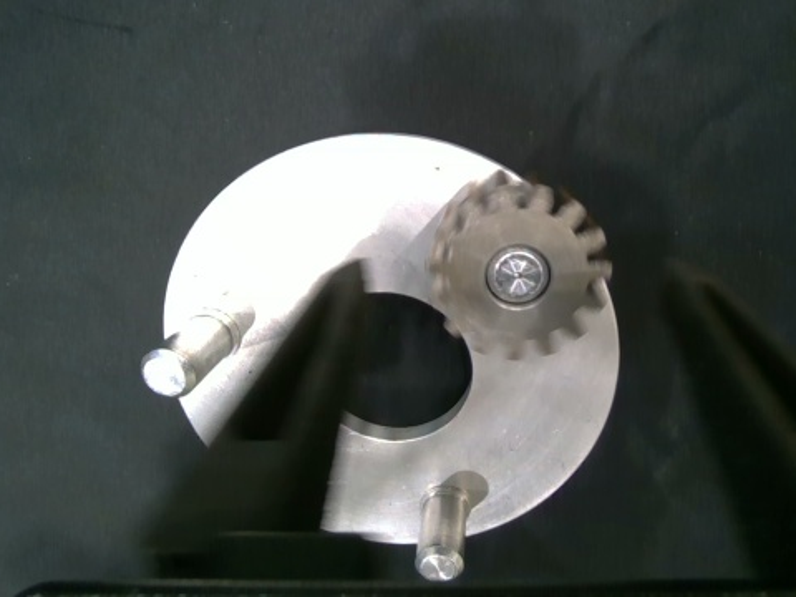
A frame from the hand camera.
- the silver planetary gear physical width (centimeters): 3.8
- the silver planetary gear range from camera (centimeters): 11.4
